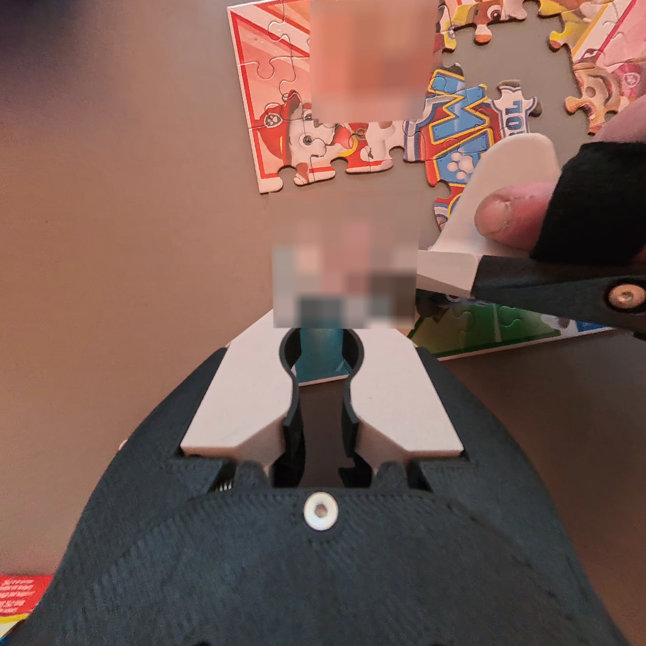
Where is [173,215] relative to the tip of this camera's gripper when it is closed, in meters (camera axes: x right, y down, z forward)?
(-0.087, -0.047, 0.006)

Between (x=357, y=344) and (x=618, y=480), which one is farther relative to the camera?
(x=618, y=480)

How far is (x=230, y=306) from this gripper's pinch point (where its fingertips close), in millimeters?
53

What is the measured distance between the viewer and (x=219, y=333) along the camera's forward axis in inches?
6.08

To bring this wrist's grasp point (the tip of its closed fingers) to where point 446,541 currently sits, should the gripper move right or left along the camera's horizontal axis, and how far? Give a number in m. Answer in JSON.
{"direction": "right", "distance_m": 0.020}

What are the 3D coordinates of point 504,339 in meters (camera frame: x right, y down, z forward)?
(0.103, 0.009, 0.154)

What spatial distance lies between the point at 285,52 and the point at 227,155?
72 millimetres

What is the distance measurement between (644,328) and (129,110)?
0.814 ft

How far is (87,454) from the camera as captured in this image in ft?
0.492

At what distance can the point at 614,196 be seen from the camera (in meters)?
0.066

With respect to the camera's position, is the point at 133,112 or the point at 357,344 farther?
the point at 133,112

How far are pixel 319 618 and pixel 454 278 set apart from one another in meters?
0.098

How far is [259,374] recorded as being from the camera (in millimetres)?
83

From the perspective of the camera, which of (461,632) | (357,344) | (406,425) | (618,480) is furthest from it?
(618,480)

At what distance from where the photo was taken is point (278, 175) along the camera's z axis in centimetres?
16.0

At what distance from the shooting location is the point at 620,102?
16.2 cm

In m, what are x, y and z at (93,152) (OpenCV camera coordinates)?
(-0.135, -0.100, 0.159)

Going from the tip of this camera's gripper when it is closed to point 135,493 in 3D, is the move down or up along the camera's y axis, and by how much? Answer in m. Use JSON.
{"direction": "down", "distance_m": 0.050}

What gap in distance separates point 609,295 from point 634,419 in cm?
14.8

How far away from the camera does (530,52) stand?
16.4cm

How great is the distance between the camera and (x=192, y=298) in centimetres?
15.5

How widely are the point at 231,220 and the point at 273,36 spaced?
0.380 feet

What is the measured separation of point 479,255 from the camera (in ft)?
0.306

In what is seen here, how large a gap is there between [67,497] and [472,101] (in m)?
0.325

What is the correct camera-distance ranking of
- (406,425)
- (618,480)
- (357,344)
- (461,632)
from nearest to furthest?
(461,632) < (406,425) < (357,344) < (618,480)

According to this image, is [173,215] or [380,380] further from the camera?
[173,215]

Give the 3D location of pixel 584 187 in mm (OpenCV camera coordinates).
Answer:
(67, -35, 69)
